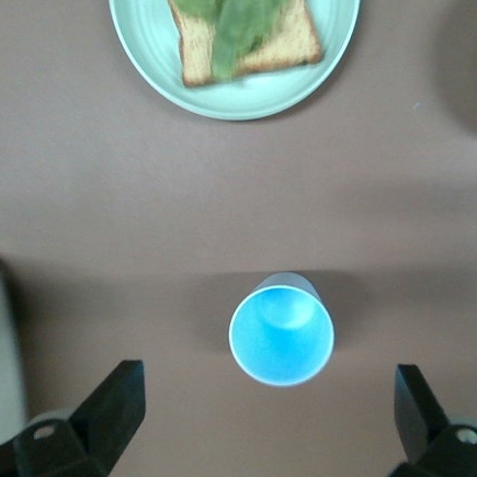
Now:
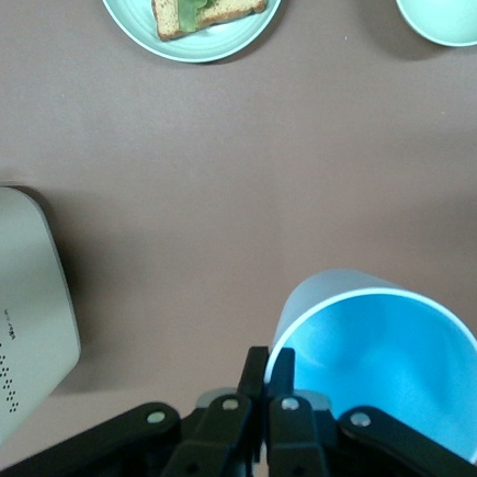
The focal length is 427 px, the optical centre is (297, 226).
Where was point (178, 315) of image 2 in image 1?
[163, 432]
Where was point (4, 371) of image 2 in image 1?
out of view
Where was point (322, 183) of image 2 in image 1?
[369, 281]
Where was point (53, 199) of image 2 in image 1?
[19, 268]
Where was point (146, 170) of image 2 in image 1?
[145, 245]
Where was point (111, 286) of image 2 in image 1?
[80, 388]
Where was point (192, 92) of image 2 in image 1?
[216, 154]
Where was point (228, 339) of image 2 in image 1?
[225, 469]
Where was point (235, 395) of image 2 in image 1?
on the gripper
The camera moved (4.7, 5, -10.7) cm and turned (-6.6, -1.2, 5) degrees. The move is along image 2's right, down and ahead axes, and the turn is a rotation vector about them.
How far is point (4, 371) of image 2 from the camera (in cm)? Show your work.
Same point in image 1: out of view, so can't triangulate
Depth ≈ 40.6 cm
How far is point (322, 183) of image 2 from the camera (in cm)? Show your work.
Same point in image 1: (369, 281)
Lens distortion: small
Without the rotation = (369, 281) rotated by (6.6, 1.2, -5) degrees = (380, 225)
Shift in x = 380 − 322 = 58 px
Pixels from centre = 380 − 297 = 83 px
Depth = (focal length × move right − pixels from centre × move ahead) / shift = (427 × 4.7 − 83 × (-10.7)) / 58 = (2006.9 − (-888.1)) / 58 = 2895 / 58 = 49.9 cm
